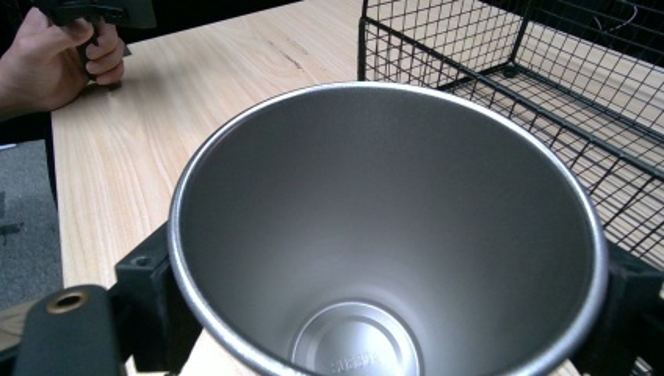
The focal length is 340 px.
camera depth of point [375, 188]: 0.12 metres
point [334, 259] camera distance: 0.13 metres
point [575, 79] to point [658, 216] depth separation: 0.12 metres
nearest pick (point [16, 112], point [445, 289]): Point [445, 289]
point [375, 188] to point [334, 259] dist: 0.03 metres
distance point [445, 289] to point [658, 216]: 0.23 metres
